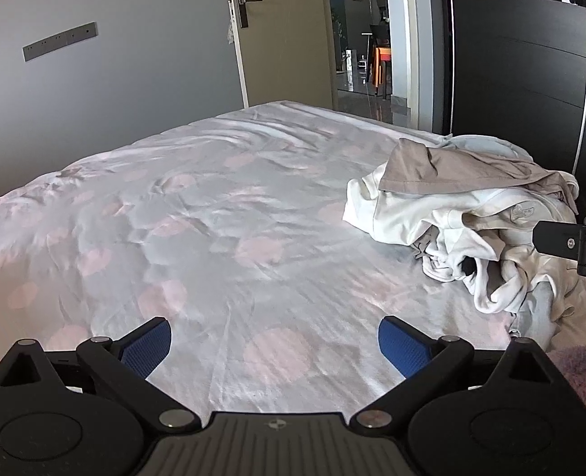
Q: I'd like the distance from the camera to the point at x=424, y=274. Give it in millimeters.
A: Approx. 408 millimeters
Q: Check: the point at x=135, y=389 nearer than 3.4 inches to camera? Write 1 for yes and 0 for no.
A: 1
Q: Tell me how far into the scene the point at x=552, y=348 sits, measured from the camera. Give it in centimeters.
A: Approx. 27.3 centimeters
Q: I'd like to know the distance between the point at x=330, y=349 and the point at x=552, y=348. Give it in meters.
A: Approx. 0.257 meters
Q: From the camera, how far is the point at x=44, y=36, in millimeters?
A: Approx. 1146 millimeters
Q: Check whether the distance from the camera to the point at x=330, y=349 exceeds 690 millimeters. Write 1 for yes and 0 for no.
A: 0
